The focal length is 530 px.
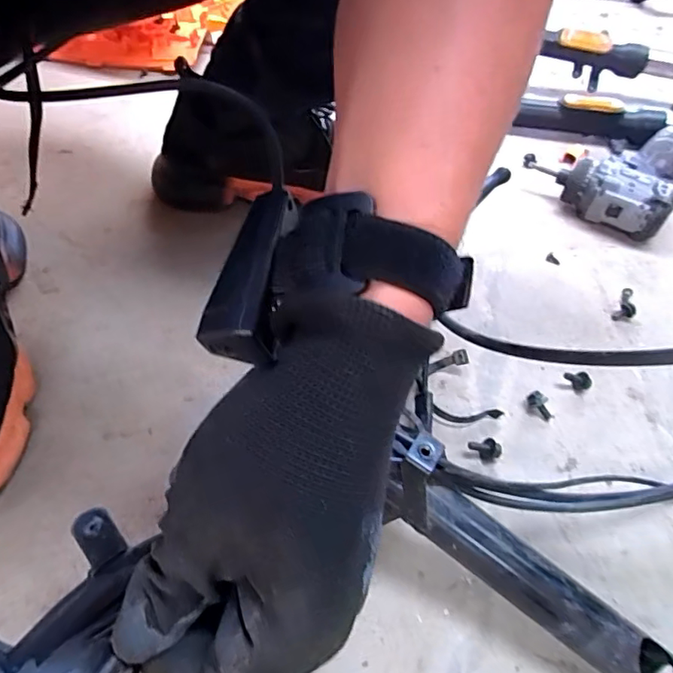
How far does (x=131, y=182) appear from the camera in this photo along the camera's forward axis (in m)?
0.547

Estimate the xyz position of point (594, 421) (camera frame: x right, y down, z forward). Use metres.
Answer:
(0.193, 0.064, 0.398)

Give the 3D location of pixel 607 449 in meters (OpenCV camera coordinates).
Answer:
(0.194, 0.081, 0.379)

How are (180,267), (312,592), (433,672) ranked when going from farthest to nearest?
(180,267)
(433,672)
(312,592)

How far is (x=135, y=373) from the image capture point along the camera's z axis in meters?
0.381

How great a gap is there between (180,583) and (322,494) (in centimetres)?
5.7

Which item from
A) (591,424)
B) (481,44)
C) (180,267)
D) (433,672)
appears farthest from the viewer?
(180,267)

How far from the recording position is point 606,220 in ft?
1.824

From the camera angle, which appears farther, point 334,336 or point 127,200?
point 127,200

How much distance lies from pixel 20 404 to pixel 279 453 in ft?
0.852

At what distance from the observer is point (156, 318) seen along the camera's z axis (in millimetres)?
421

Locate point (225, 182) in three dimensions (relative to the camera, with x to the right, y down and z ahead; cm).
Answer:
(-10.3, -14.3, 49.3)

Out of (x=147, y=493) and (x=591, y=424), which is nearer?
(x=147, y=493)

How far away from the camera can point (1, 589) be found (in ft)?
0.925

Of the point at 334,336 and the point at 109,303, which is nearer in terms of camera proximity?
the point at 334,336

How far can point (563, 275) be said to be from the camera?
51.0cm

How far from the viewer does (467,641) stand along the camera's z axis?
28.6 centimetres

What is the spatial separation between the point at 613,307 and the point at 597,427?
0.143 m

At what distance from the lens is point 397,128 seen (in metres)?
0.176

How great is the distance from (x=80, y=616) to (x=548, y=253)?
0.479 m

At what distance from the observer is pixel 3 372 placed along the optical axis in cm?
32.2

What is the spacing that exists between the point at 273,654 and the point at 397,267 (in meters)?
0.123

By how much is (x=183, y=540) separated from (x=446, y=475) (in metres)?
0.155
